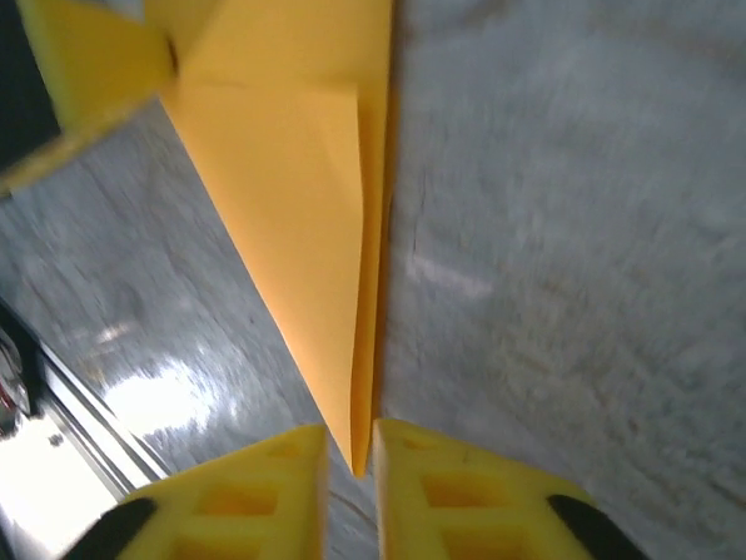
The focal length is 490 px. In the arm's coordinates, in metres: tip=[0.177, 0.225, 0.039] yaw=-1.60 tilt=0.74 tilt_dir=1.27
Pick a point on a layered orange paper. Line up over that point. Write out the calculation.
Layered orange paper: at (277, 99)
Where the gripper would land: (430, 388)
Offset right in the image ≈ -0.044 m
Offset up in the image ≈ 0.066 m
Image right, in the arm's axes = (cos(yaw), sin(yaw)) = (cos(-1.60), sin(-1.60)) = (-0.029, -1.000)
Image up, in the arm's axes = (-sin(yaw), cos(yaw)) = (1.000, -0.029)
Move = offset right × image right + offset up × image up = -0.044 × (-0.029, -1.000) + 0.066 × (1.000, -0.029) = (0.067, 0.042) m
Target = tip + move = (0.177, 0.225) + (0.067, 0.042) = (0.244, 0.267) m
Length of the move = √(0.067² + 0.042²) = 0.079 m
Lined up before the move (within 0.02 m)? 0.079 ≥ 0.02, so no
